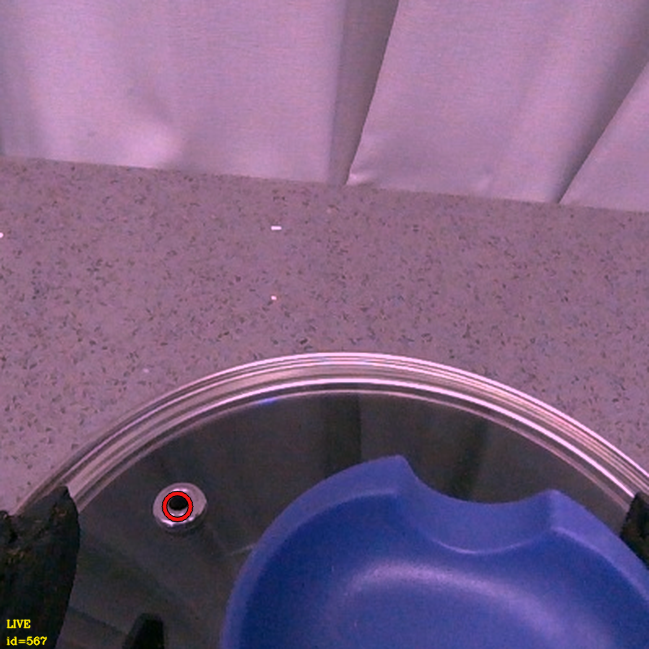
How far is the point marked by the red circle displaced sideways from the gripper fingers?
1.5 inches to the left

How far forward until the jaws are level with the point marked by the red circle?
2.0 inches

